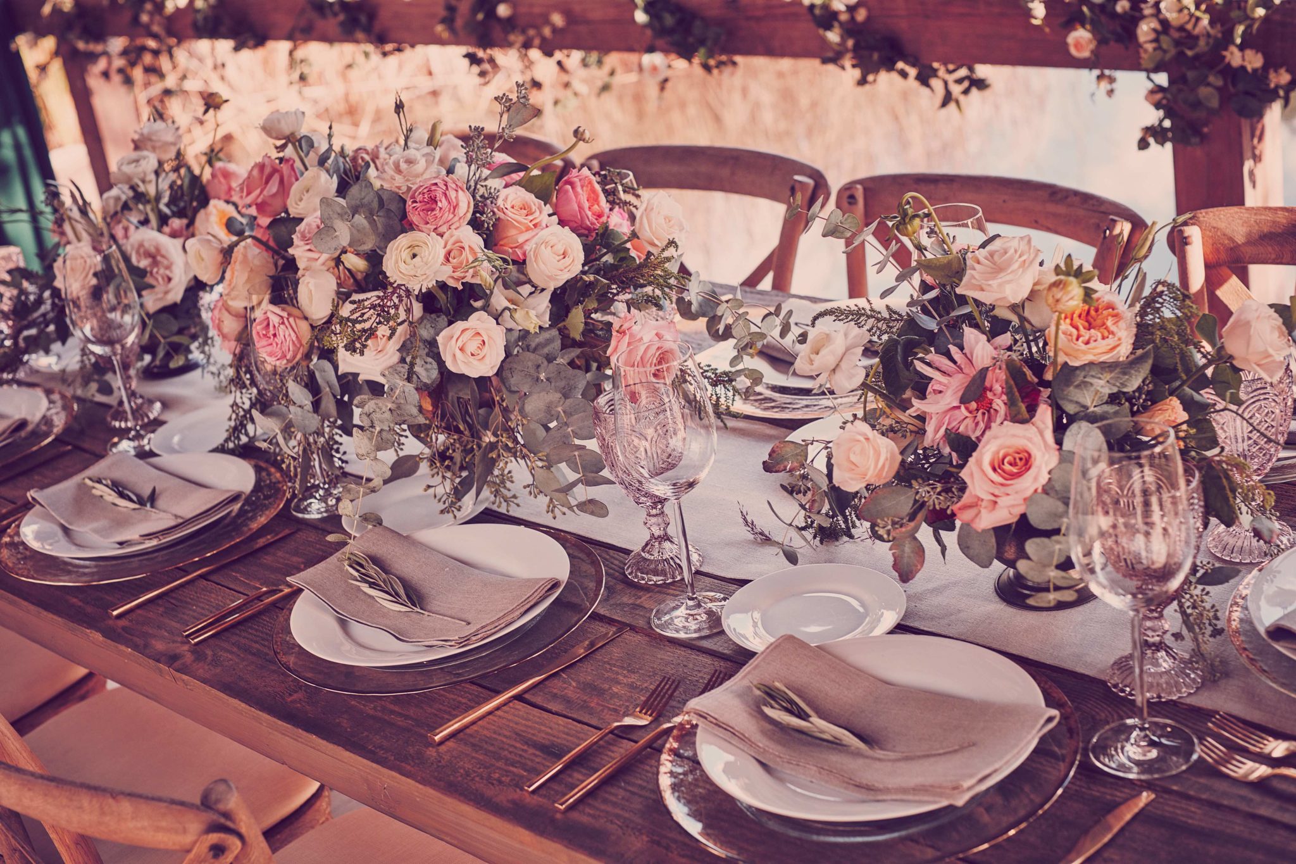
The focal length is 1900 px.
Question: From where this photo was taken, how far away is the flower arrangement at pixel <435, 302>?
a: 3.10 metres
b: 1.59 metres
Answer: b

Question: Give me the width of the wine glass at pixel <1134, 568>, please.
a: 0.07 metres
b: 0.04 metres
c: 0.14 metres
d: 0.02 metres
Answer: a

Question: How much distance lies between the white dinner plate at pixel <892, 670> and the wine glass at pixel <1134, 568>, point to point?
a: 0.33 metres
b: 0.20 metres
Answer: b

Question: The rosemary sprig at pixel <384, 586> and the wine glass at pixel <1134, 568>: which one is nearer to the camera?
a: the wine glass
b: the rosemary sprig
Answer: a

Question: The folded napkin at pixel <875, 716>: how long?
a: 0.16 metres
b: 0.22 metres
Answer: b

